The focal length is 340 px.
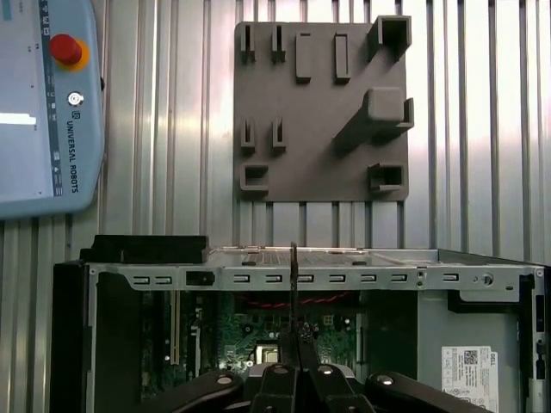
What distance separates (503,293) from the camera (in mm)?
242

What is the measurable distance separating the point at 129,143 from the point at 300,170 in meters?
0.21

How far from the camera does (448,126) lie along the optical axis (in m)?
0.42

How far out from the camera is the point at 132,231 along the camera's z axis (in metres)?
0.40

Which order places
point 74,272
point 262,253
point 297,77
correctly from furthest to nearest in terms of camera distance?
point 297,77
point 262,253
point 74,272

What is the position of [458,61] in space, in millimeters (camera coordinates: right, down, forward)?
(229, -187, 422)

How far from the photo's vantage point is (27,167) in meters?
0.37

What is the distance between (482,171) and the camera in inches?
16.38

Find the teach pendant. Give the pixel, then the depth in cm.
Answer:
(34, 154), 37.3 cm

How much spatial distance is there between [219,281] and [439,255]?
11.21 inches

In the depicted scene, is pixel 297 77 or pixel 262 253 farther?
pixel 297 77

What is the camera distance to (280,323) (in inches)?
15.27

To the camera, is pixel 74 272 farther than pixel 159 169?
No

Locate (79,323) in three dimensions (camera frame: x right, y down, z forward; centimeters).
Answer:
(-13.3, 7.7, 23.0)

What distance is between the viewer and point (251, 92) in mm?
407

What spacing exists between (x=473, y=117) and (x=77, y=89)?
0.47 m

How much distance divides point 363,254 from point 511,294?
13.3 cm

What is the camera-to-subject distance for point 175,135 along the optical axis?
408 millimetres
